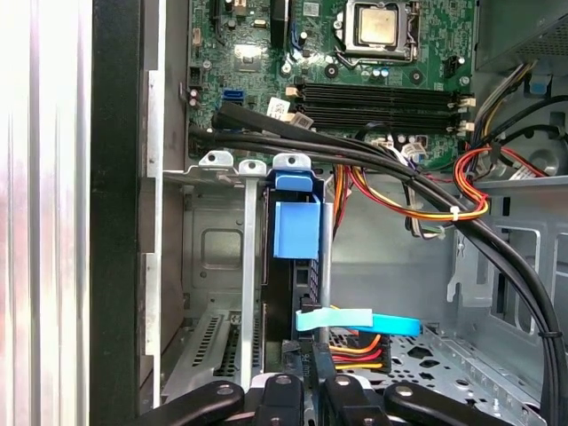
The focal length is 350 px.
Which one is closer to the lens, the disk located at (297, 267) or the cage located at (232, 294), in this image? The disk
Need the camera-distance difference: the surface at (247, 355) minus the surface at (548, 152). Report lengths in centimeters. -16 centimetres
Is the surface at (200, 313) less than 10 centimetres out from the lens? No
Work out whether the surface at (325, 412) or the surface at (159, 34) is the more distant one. The surface at (159, 34)
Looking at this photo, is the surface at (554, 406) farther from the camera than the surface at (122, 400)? Yes
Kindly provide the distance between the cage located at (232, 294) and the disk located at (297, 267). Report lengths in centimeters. 16 centimetres
